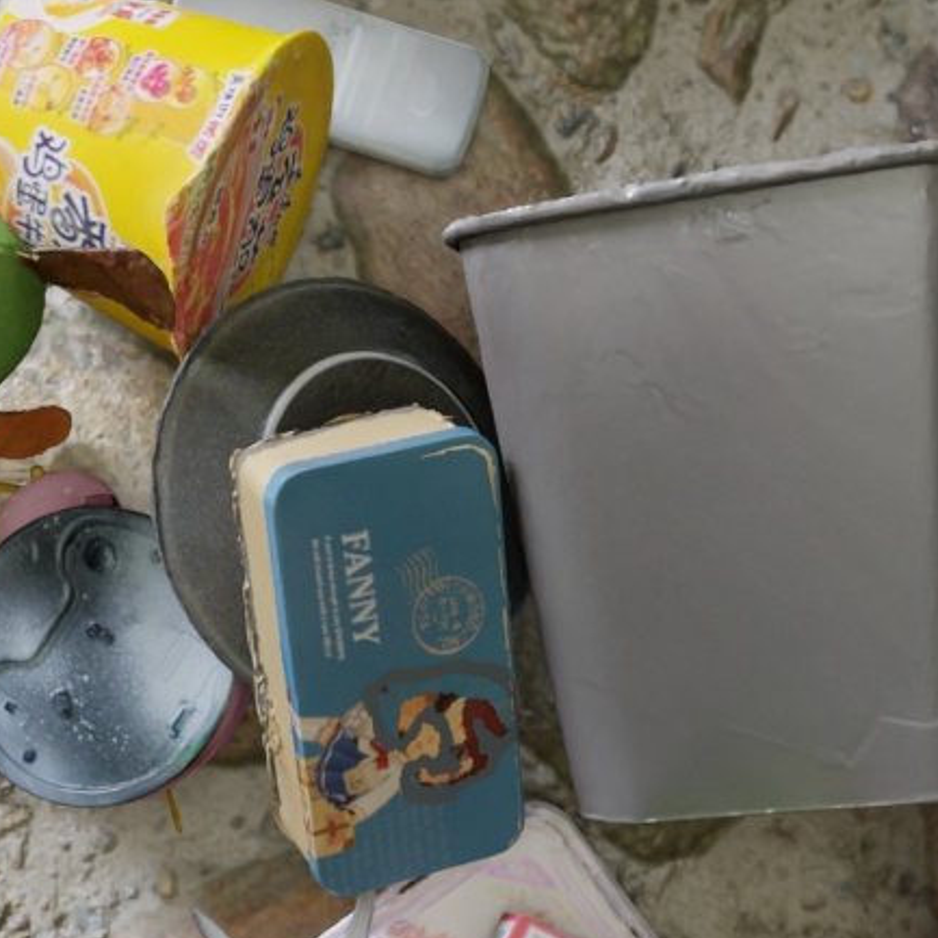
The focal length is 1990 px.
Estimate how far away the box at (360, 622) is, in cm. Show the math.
Opposite edges: (366, 414), (403, 881)
Real span ≈ 17.0 cm
Span in the image = √((403 - 366)² + (881 - 414)²) = 468 px
Distance from the camera = focal length × real span / span in the image = 1990 × 17.0 / 468 = 72.3 cm
